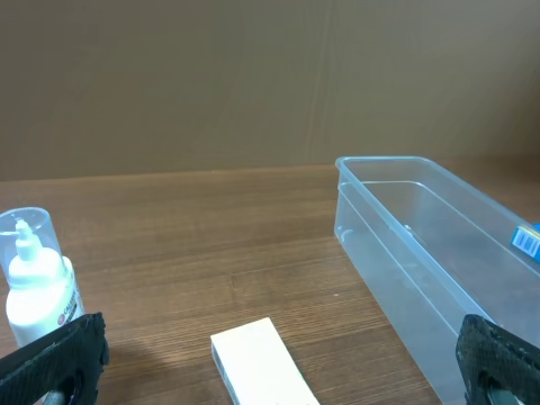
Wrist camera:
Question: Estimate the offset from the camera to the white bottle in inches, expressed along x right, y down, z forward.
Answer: -5.4, 2.3, 8.2

